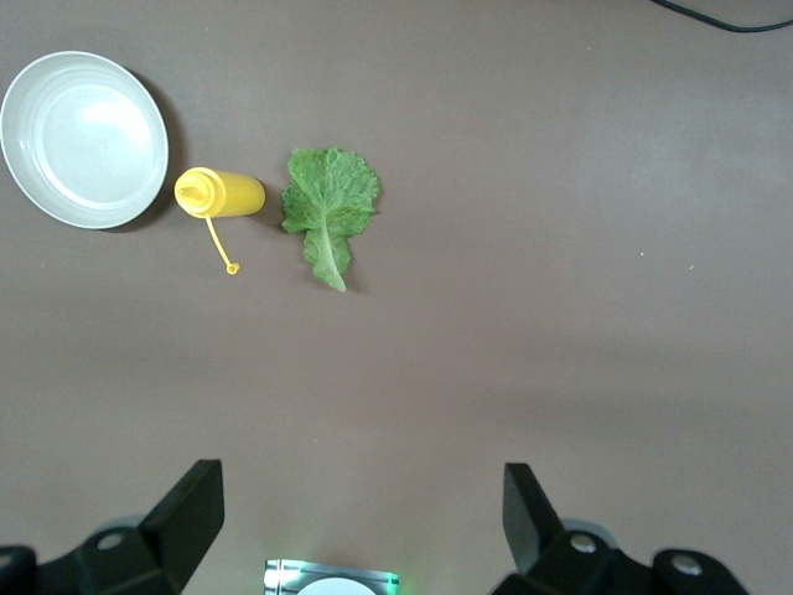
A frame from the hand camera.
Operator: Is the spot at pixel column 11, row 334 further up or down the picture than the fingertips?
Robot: Up.
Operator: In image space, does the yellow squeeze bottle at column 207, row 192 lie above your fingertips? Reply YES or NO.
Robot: YES.
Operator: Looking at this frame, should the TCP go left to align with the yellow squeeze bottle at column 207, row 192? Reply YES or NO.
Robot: YES
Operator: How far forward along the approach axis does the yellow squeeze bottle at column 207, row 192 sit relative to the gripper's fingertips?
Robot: Approximately 0.299 m.
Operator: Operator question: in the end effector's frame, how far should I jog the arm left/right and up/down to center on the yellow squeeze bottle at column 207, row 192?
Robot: Left: 0.165 m, up: 0.126 m.
